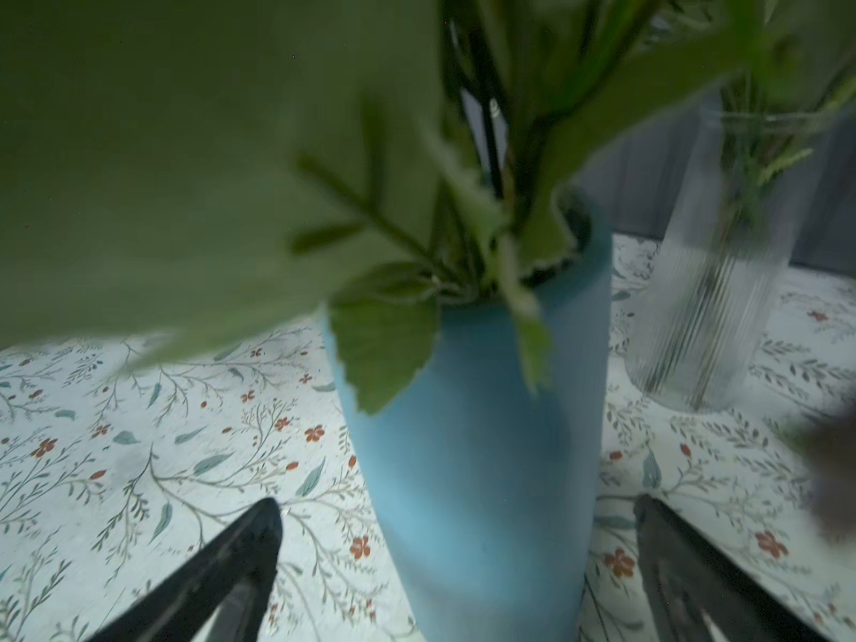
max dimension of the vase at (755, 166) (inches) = 8
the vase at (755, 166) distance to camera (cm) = 20
